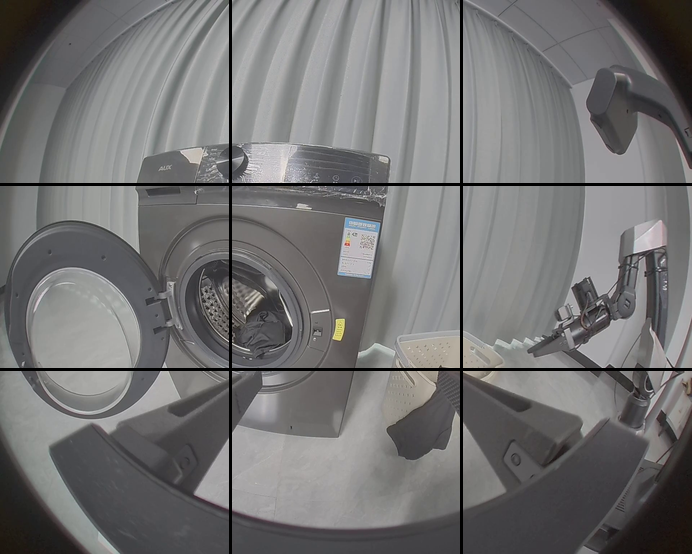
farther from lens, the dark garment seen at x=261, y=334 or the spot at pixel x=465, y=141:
the spot at pixel x=465, y=141
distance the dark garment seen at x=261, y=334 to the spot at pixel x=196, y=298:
209 mm
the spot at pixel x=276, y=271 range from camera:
361 mm
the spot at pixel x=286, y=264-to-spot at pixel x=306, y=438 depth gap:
154 mm
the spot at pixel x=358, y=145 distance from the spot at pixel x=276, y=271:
720 mm
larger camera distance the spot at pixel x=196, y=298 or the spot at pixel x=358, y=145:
the spot at pixel x=358, y=145
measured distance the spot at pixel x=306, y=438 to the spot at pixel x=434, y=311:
900 mm
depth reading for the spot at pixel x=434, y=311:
1021 mm
